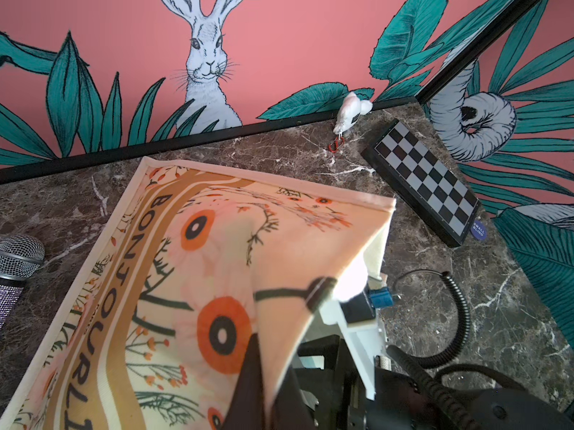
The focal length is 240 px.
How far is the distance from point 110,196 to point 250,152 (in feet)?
0.85

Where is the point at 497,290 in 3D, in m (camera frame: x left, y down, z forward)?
(-0.468, 0.158, 0.589)

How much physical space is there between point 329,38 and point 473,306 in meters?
0.58

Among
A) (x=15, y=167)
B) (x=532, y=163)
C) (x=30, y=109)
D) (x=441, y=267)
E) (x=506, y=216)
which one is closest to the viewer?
(x=30, y=109)

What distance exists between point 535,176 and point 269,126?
2.108 ft

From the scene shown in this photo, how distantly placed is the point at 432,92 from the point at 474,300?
0.54 m

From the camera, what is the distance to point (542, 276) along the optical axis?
0.67m

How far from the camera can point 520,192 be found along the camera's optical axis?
2.160 ft

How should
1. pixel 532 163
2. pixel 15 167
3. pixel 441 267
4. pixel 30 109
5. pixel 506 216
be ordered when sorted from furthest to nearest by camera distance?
pixel 506 216 → pixel 532 163 → pixel 441 267 → pixel 15 167 → pixel 30 109

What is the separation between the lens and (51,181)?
35.0cm

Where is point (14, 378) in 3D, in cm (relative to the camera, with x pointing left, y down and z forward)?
(33.8, 19.1, 27.4)

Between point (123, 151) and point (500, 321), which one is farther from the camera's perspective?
point (500, 321)

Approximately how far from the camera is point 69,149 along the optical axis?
375 millimetres

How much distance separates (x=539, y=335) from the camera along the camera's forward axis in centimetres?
58.6

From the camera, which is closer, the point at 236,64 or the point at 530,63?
the point at 236,64

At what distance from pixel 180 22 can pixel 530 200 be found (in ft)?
2.75

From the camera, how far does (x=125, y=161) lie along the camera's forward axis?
397mm

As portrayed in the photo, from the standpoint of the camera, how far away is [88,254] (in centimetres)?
33.8

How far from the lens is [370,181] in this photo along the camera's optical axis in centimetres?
56.7

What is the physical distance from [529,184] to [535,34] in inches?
12.17

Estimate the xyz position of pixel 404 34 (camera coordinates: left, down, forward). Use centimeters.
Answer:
(-23.9, -34.9, 50.9)

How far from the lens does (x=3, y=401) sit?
266 millimetres
